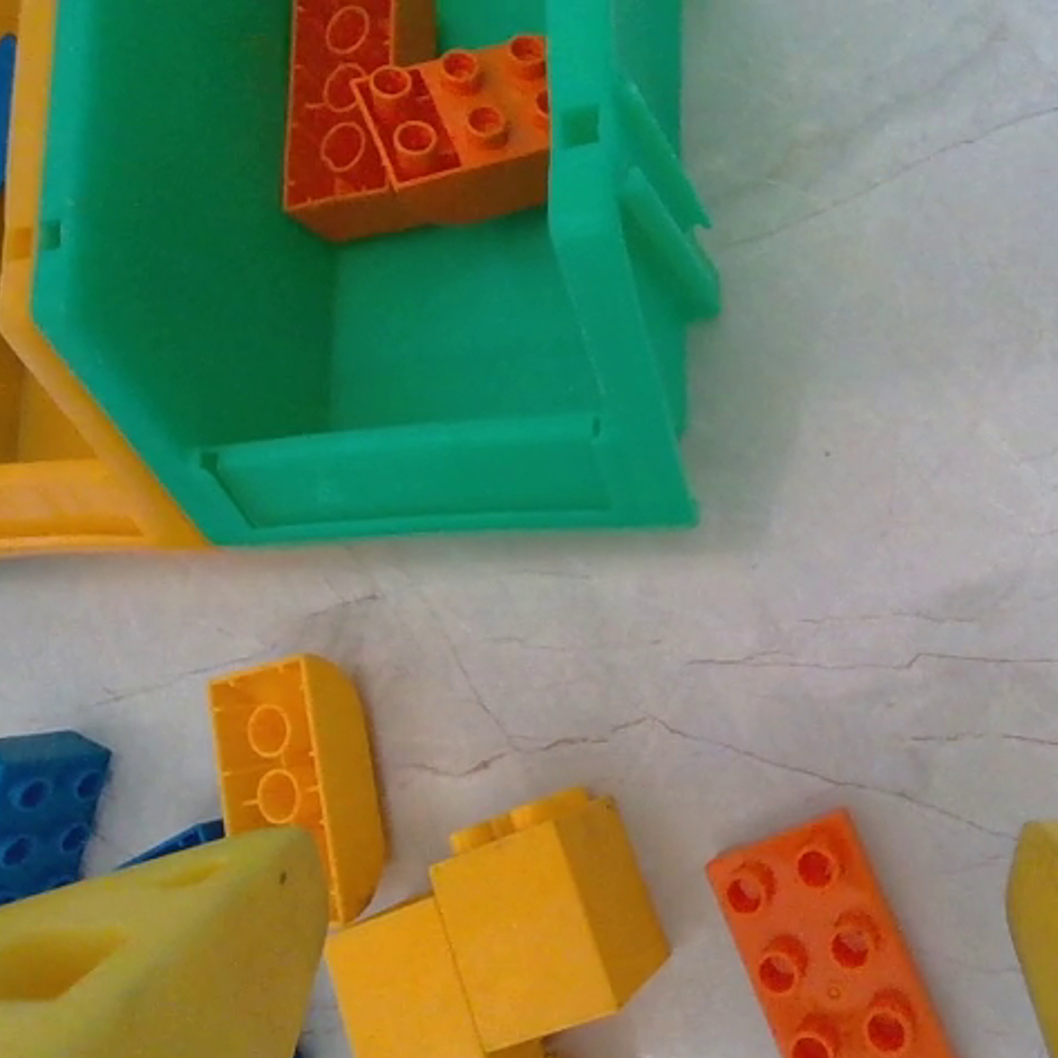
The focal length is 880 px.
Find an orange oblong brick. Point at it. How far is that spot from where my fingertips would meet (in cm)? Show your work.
Where the fingertips would meet: pixel (663, 871), depth ≈ 9.3 cm
Orange oblong brick: pixel (828, 949), depth ≈ 17.2 cm
Forward = object depth - fingertip depth = 17.2 - 9.3 = 7.9 cm
Right of the fingertips ≈ 3.4 cm
Down from the fingertips ≈ 4.6 cm
Total distance = sqrt(forward^2 + right^2 + down^2) = sqrt(7.9^2 + 3.4^2 + 4.6^2) = 9.8 cm
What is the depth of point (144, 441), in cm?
18.8
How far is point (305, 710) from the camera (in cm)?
21.4
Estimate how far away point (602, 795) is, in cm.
20.5
